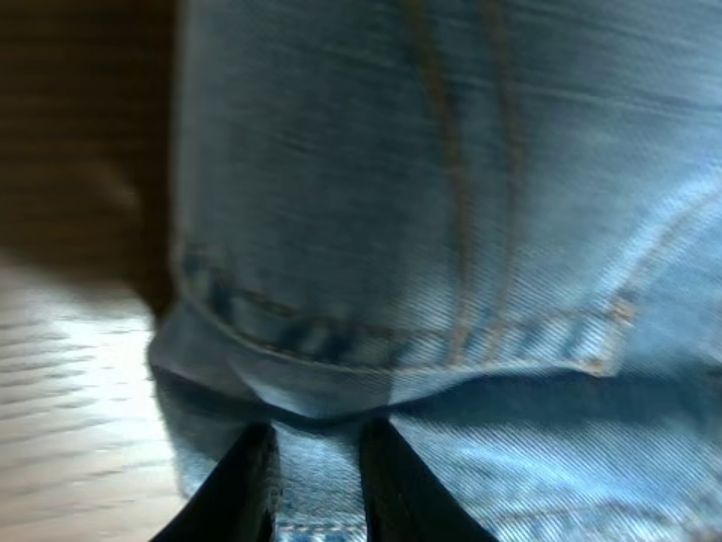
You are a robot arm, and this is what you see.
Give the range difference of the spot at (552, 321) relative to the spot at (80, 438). 2.5 centimetres
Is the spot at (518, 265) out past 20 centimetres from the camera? no
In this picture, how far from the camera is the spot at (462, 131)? 10.1 centimetres
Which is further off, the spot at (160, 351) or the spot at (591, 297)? the spot at (591, 297)
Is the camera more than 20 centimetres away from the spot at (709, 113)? no
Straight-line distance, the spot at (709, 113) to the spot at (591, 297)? 4.9 centimetres
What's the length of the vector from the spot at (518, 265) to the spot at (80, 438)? 10.9 centimetres
